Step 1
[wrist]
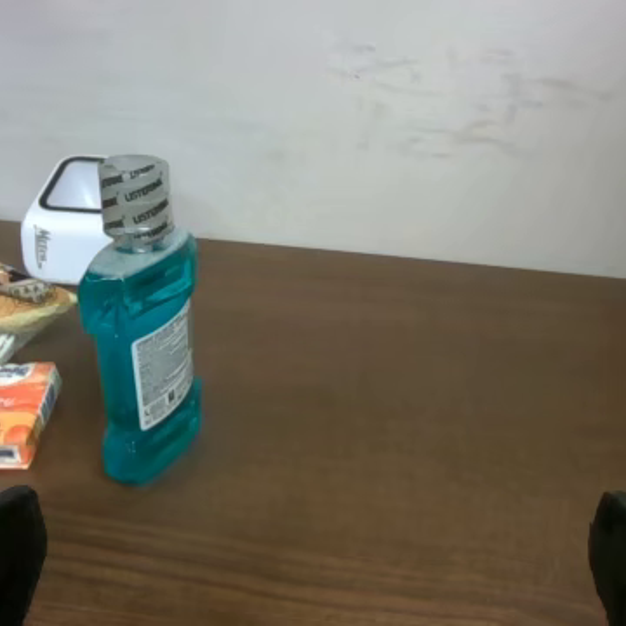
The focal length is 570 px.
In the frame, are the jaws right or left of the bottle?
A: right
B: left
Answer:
A
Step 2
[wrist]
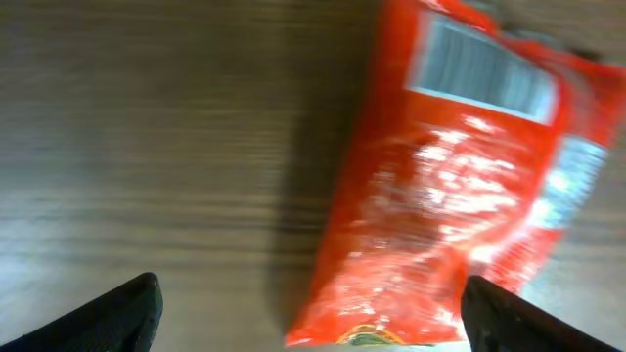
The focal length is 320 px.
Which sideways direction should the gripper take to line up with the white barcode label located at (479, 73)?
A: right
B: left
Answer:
A
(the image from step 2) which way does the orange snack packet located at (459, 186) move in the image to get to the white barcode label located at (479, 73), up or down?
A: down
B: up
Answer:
B
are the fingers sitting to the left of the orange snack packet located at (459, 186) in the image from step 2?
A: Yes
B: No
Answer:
A
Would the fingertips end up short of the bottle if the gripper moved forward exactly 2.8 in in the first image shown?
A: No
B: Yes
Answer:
B
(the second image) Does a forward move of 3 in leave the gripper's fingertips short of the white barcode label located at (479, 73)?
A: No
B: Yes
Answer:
A
